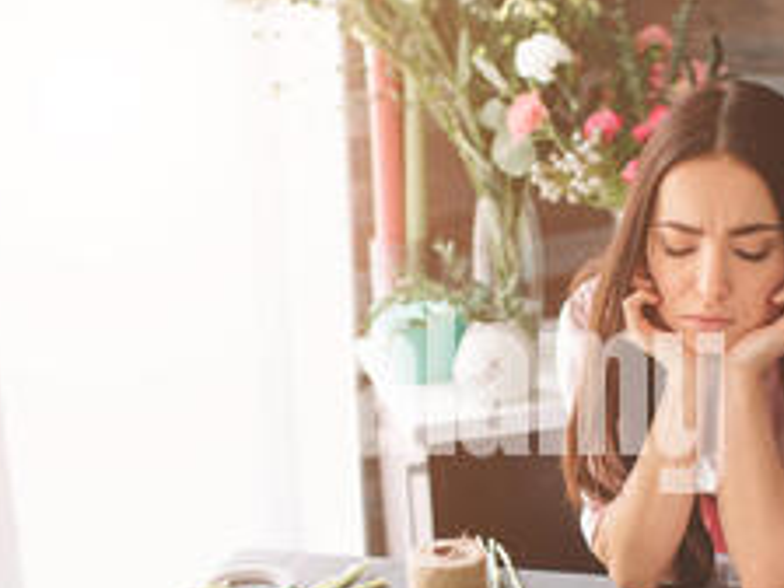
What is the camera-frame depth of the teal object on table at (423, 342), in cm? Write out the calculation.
Opposite edges: (369, 334), (463, 334)
Physical size across the view ≈ 15.1 cm
Size in pixels = 463 - 369 = 94 px
Focal length ≈ 1320 px
Distance = focal length · physical size / size in pixels = 1320 · 15.1 / 94 = 212.0 cm
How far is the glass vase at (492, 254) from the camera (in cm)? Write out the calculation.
Opposite edges: (532, 196), (532, 331)
Physical size across the view ≈ 22.4 cm
Size in pixels = 331 - 196 = 135 px
Distance = focal length · physical size / size in pixels = 1320 · 22.4 / 135 = 219.0 cm
